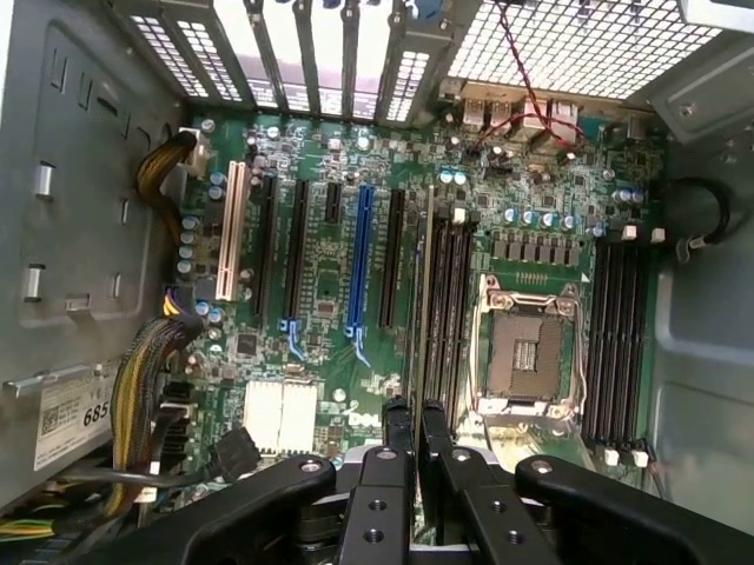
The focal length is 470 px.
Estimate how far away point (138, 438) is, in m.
0.217
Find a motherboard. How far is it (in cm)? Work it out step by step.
Pixel: (362, 265)
Edge pixels: (178, 289), (591, 293)
Apparent span = √((591 − 178)² + (293 − 289)²) = 413 px
Actual span ≈ 26.9 cm
Depth = focal length × actual span ÷ apparent span = 470 × 26.9 ÷ 413 = 30.6 cm
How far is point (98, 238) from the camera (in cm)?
21.4
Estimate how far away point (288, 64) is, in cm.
23.8
